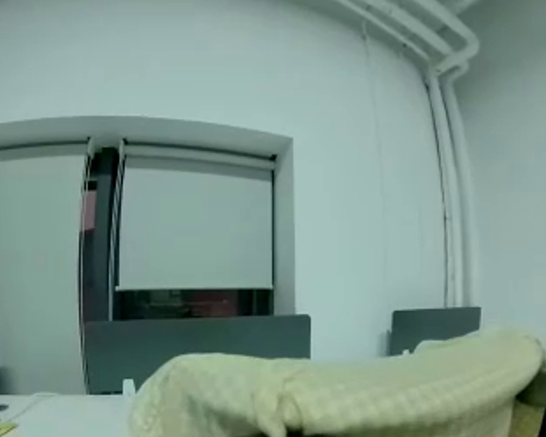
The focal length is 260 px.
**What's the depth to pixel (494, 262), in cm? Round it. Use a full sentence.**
The estimated depth of pixel (494, 262) from the camera is 140 cm.

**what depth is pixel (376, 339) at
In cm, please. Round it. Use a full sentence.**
Pixel (376, 339) sits 112 cm from the camera.

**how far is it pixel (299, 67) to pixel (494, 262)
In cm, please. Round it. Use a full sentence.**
The direct distance between pixel (299, 67) and pixel (494, 262) works out to 160 cm.

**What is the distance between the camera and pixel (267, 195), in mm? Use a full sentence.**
The camera sees pixel (267, 195) at a depth of 1325 mm.

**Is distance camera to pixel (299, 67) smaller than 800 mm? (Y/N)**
N

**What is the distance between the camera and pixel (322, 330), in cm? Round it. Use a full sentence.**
In camera coordinates, pixel (322, 330) has a depth of 103 cm.

